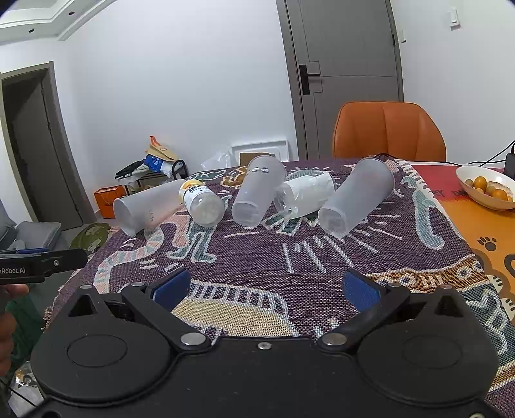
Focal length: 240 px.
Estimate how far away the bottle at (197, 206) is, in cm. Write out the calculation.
Real size ≈ 5.7 cm
Opposite edges: (190, 215), (211, 190)
Size in pixels = sqrt((211 - 190)^2 + (215 - 190)^2) = 33 px
Depth = focal length * real size / size in pixels = 240 * 5.7 / 33 = 41.5 cm
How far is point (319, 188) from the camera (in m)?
0.393
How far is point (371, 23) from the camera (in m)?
1.217
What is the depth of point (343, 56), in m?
1.400
